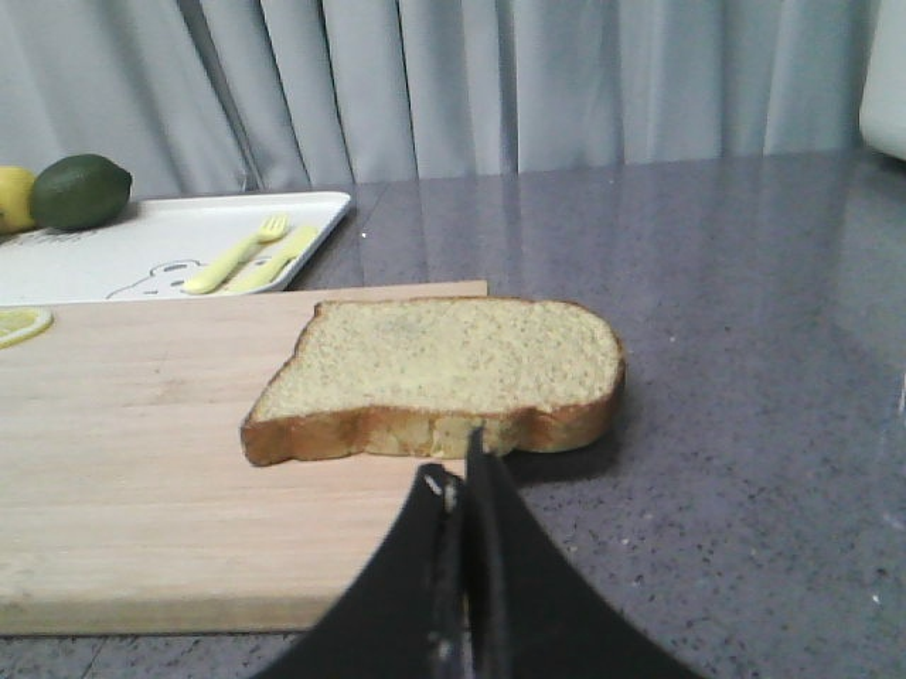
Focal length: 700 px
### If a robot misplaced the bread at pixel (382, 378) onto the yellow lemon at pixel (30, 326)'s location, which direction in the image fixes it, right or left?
Right.

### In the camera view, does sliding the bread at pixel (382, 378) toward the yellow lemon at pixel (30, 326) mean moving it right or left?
Left.

